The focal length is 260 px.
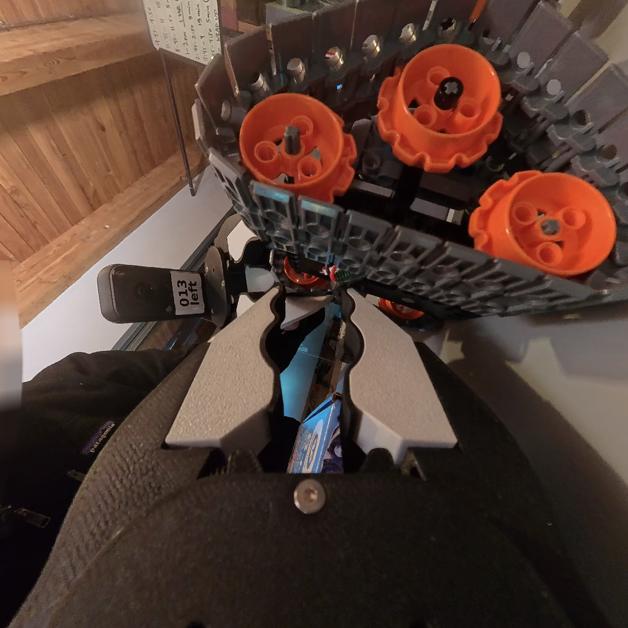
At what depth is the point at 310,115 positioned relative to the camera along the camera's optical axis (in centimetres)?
8.0

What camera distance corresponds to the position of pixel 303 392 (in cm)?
229.3

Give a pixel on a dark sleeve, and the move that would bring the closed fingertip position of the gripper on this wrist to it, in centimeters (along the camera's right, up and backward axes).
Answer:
(85, 408), offset (-31.2, -14.3, -20.6)

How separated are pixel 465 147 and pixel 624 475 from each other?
3.74 inches

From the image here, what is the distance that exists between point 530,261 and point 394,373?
46 millimetres

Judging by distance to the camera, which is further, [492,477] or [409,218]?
[409,218]

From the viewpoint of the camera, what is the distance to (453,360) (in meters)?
0.150

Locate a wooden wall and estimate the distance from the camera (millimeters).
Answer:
(85,136), 2267 millimeters

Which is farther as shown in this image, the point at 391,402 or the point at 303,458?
the point at 303,458

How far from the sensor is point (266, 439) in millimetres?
73

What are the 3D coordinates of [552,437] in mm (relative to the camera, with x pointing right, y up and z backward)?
(74, -38, -82)

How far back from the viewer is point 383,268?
0.085 m

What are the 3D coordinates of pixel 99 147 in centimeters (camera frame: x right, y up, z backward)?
(-197.2, 152.8, -242.0)

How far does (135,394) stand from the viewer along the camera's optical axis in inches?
15.96

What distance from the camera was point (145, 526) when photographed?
0.045m

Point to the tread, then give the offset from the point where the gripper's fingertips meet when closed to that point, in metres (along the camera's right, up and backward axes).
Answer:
[391, 244], offset (0.020, 0.004, 0.082)

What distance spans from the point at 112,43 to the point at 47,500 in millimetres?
2954

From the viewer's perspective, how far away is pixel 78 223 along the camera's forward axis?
245.7cm

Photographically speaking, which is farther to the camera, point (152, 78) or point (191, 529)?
point (152, 78)

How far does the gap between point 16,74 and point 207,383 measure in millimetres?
2551
